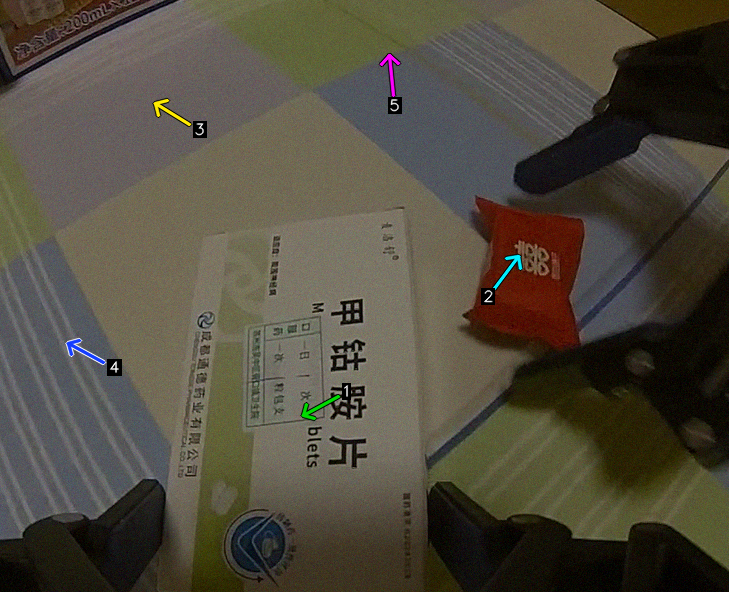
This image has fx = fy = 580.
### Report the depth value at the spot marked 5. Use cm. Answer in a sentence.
The spot marked 5 is at a depth of 30.6 cm.

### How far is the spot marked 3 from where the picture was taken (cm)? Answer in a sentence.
Relative to the camera, the spot marked 3 sits at a depth of 27.4 cm.

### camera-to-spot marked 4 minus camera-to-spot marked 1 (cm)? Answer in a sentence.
The extra depth of the spot marked 4 over the spot marked 1 is 2.6 cm.

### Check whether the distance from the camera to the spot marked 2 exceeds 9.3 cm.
Yes.

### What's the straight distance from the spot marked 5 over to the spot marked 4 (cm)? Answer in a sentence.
The distance of the spot marked 5 from the spot marked 4 is about 22.7 cm.

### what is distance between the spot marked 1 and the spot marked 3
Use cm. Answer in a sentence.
Between the spot marked 1 and the spot marked 3, the distance is 19.4 cm.

